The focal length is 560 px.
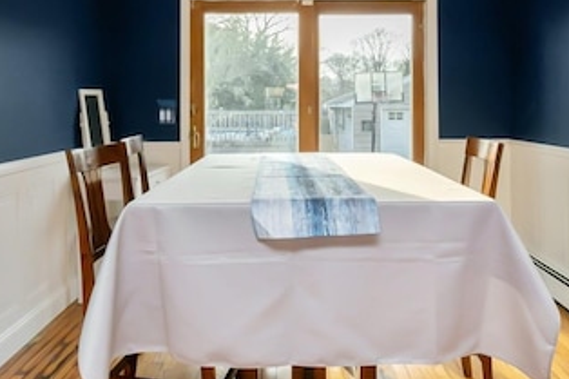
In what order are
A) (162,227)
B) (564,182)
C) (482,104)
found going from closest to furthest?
(162,227) < (564,182) < (482,104)

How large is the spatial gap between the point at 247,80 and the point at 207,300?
2.79m

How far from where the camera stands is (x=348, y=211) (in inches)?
66.6

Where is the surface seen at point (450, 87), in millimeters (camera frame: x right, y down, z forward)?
(1273, -785, 4172)

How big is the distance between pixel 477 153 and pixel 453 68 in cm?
185

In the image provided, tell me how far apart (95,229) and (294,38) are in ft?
8.48

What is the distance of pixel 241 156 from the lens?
308cm

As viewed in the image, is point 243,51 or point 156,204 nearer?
point 156,204

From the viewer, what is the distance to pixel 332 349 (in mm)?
1785

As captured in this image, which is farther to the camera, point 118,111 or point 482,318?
point 118,111

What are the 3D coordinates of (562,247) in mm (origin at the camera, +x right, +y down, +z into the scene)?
(1704, 340, 3445)

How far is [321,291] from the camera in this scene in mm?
1753

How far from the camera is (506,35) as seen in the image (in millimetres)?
4094

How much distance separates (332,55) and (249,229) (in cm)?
281

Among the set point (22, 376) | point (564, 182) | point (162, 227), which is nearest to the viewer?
point (162, 227)

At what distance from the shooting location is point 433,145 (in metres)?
4.22

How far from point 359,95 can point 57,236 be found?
2.34m

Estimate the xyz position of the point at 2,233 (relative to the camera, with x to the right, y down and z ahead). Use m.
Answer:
(-1.34, 0.19, 2.75)

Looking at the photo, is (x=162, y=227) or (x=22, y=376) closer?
(x=162, y=227)

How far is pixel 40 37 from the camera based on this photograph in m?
3.08

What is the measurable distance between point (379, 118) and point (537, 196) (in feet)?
4.12

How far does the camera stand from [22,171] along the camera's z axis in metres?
2.89

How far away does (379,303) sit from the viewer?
69.6 inches
